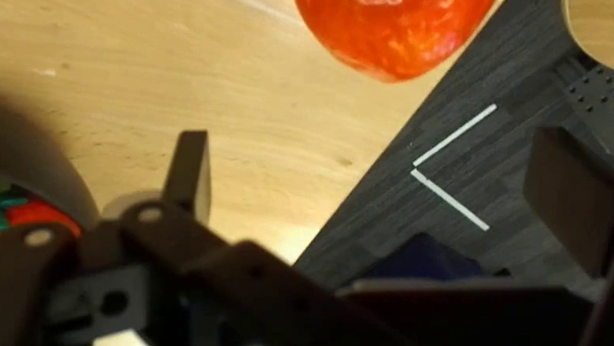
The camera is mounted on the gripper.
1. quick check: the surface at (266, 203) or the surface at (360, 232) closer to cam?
Between the surface at (360, 232) and the surface at (266, 203), the nearer to the camera turns out to be the surface at (266, 203).
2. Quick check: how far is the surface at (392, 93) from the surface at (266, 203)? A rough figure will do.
As the crow flies, the surface at (392, 93) to the surface at (266, 203) is 9 centimeters.
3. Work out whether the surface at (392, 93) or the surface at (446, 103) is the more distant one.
Out of the surface at (392, 93) and the surface at (446, 103), the one further from the camera is the surface at (446, 103).
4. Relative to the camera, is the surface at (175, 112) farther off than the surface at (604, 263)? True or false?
true
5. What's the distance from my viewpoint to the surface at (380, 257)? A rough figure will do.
In this image, the depth of the surface at (380, 257) is roughly 167 centimeters.
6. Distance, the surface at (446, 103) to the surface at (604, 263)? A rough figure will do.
The actual distance between the surface at (446, 103) and the surface at (604, 263) is close to 125 centimeters.
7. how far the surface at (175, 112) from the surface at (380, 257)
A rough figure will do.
The surface at (380, 257) lies at a distance from the surface at (175, 112) of about 145 centimeters.
